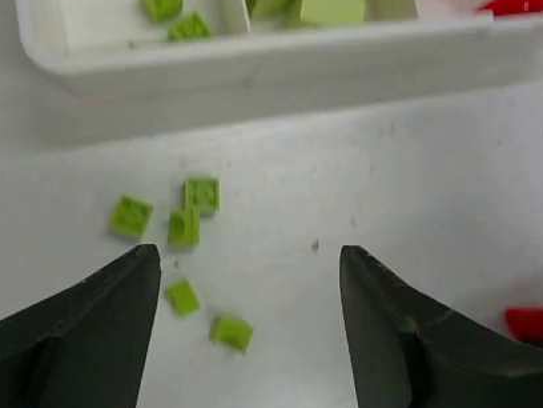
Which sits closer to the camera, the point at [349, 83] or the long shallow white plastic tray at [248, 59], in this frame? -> long shallow white plastic tray at [248, 59]
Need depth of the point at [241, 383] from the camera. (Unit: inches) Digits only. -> 9.8
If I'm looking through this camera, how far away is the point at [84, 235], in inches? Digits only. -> 9.5
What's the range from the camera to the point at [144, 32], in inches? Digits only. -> 10.1
